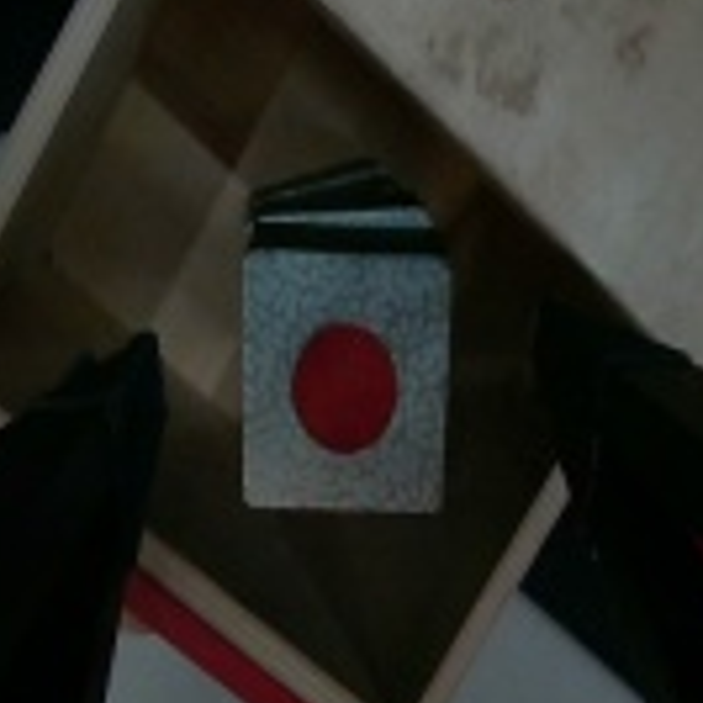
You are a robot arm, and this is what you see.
### Is the point at x=97, y=631 nearer the camera than the point at x=594, y=272, or is it the reverse? Tell me briefly.
The point at x=97, y=631 is the nearer one.

### The point at x=124, y=182 is how far from the camera, in inches? Tell me briefly.
It's roughly 9.1 inches from the lens.

### I'd like to know which is nearer the camera: the point at x=668, y=425 or the point at x=520, y=18. Tell me briefly.
The point at x=668, y=425, by the look of it.

### Which is at less depth: the point at x=488, y=346 or the point at x=610, y=55? Tell me briefly.
The point at x=610, y=55, it seems.

### I'd like to know the distance between the point at x=124, y=182 and the point at x=97, y=631. [inches] Tell me briefly.
Roughly 5.4 inches.

